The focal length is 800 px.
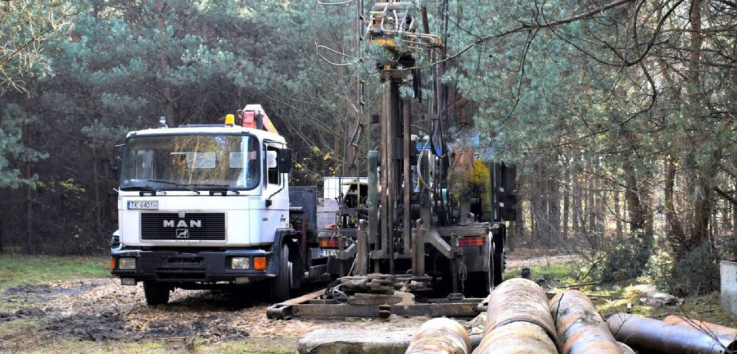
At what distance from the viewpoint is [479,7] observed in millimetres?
8195

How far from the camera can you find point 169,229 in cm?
1156

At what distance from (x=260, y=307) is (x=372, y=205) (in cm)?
235

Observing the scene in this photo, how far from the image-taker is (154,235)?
11625mm

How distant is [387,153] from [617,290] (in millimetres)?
4795

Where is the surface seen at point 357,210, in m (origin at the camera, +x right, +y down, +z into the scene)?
(-0.20, 0.59, 13.83)

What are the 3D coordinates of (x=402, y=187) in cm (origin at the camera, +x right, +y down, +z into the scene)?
(51, 16, 1208)

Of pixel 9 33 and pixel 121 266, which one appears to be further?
pixel 121 266

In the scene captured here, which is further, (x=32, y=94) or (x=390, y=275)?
(x=32, y=94)

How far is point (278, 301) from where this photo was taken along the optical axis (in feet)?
40.1

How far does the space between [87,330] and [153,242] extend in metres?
2.00

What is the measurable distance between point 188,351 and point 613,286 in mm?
8286

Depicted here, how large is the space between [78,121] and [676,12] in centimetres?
2196

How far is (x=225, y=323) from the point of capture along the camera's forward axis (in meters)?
10.5

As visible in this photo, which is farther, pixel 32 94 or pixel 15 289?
pixel 32 94

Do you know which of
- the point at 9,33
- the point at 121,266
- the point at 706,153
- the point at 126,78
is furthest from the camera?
the point at 126,78

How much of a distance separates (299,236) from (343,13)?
12.8m

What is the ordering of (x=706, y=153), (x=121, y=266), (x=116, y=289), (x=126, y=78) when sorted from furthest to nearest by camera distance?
(x=126, y=78)
(x=116, y=289)
(x=121, y=266)
(x=706, y=153)

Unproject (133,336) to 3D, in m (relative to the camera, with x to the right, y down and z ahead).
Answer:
(-2.81, 1.90, 9.55)

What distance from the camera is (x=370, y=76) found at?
368 inches

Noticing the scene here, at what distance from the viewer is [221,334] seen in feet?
31.4

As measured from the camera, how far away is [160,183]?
460 inches

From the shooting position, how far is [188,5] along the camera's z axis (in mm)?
26375
